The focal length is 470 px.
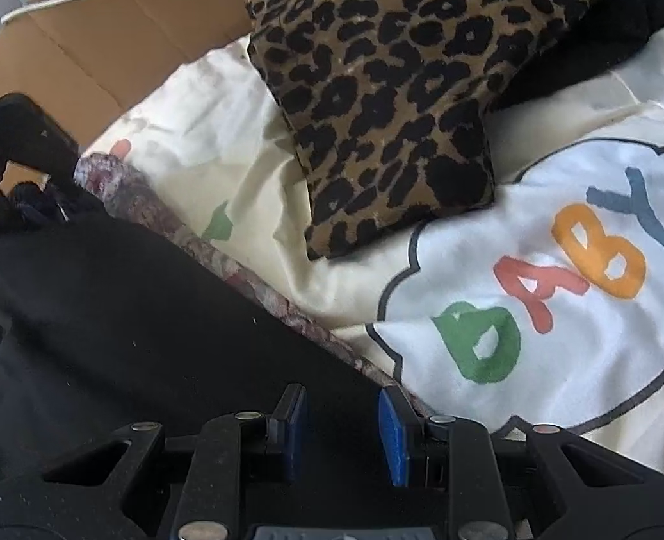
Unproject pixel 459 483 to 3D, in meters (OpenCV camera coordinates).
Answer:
(0.020, 0.033, 0.067)

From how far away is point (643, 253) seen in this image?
0.165 metres

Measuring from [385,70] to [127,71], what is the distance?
420 mm

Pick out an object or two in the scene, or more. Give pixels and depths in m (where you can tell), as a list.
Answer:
- leopard-print cushion (404, 60): 0.227 m
- shorts (129, 329)

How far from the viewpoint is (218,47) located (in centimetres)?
49.8

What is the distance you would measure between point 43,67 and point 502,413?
2.054 ft

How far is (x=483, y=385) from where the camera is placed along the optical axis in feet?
0.547

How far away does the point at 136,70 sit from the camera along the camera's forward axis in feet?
1.677

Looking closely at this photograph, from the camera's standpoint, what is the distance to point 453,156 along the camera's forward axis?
194 mm

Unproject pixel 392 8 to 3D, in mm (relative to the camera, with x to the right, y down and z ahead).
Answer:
(32, -143, 231)

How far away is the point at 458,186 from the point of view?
193 millimetres

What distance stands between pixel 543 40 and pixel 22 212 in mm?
380

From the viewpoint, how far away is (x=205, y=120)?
15.23 inches

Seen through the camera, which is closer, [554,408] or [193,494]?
[193,494]

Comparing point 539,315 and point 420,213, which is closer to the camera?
point 539,315

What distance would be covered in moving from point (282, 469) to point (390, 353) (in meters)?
0.111

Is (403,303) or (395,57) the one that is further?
(395,57)

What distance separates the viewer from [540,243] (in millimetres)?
189
